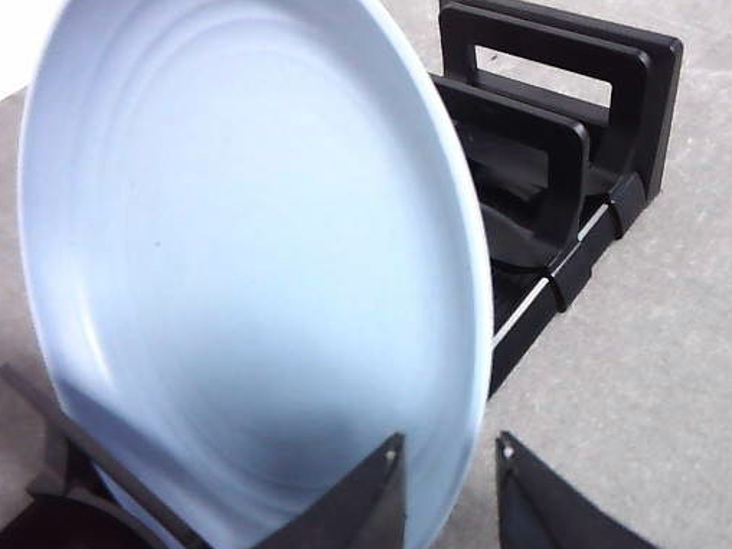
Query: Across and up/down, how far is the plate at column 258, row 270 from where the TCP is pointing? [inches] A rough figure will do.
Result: 2 left, then 1 up
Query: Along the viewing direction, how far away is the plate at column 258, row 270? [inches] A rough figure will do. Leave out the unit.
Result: 7
